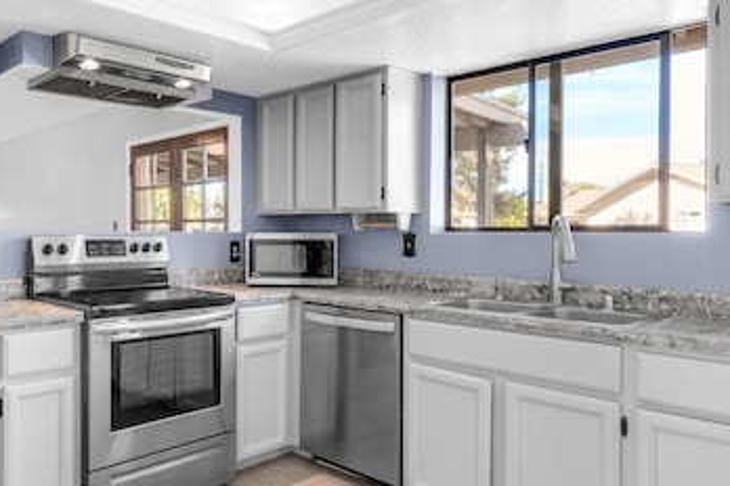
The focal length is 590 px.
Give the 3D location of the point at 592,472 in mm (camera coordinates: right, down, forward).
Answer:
(781, 821, 2367)

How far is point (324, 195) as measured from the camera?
3.58 m

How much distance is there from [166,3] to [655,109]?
2262 millimetres

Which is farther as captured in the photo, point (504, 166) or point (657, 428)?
point (504, 166)

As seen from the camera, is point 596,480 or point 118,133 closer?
point 596,480

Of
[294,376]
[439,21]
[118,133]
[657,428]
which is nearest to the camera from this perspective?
[657,428]

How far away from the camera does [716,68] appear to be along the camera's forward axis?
2459 mm

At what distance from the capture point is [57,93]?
9.10ft

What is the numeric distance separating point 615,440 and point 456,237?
1397mm

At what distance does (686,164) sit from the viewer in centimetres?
293

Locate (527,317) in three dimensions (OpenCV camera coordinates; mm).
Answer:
(615, 293, 2559)

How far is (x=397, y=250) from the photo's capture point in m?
3.67

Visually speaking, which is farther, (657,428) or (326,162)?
(326,162)

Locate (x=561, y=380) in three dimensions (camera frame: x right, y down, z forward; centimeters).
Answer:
(69, 51, 241)

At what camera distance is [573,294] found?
303 centimetres

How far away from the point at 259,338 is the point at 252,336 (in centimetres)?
5

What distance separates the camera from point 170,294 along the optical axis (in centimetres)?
291

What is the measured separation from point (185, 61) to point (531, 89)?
5.96ft

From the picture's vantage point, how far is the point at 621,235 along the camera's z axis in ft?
9.74

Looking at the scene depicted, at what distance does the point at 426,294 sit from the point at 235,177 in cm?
146

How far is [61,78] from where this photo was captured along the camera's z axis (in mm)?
2588

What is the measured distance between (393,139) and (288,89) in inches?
32.7

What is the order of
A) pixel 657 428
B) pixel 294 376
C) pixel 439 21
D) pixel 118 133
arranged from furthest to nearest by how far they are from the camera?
pixel 118 133, pixel 294 376, pixel 439 21, pixel 657 428
